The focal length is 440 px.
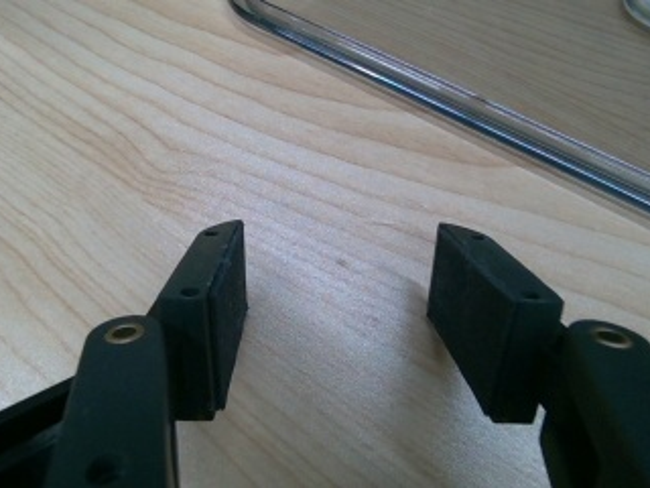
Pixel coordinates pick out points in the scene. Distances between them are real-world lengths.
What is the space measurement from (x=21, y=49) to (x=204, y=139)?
3.24 inches

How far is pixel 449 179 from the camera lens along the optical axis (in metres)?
0.133

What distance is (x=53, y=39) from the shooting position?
156 mm

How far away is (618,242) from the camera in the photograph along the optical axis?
0.125 m

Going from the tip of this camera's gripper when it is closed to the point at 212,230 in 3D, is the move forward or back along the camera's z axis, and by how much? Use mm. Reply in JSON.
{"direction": "back", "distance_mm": 20}

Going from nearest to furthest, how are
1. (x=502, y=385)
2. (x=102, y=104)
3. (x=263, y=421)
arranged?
(x=502, y=385)
(x=263, y=421)
(x=102, y=104)

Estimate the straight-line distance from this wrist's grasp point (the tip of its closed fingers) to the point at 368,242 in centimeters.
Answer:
1.4

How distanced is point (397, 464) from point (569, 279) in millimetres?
66

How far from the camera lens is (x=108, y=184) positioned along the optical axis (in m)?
0.126

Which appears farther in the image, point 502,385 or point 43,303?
point 43,303

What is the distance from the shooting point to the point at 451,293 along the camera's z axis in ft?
0.289

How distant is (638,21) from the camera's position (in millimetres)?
173

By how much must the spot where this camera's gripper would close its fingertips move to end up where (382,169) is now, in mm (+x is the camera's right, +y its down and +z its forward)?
(14, -29, 21)

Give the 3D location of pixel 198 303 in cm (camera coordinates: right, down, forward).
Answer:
(-2.0, 0.9, 6.7)

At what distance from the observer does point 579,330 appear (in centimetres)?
6.8

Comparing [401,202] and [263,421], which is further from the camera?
[401,202]

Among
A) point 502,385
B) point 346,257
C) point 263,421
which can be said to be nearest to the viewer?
point 502,385

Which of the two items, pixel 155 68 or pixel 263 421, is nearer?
pixel 263 421

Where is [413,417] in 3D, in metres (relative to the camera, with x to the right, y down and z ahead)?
(0.020, 0.039, 0.099)

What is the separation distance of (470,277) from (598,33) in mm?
145

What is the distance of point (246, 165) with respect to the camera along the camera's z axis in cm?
13.2

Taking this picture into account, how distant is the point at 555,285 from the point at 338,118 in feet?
0.262

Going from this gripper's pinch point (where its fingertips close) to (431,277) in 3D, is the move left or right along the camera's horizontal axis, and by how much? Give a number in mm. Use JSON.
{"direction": "right", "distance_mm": 23}

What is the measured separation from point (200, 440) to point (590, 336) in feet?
0.254

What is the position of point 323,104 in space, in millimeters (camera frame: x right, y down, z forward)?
(0, -46, 145)

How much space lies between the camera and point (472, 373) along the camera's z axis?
8.0 cm

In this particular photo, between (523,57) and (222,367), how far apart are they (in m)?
0.152
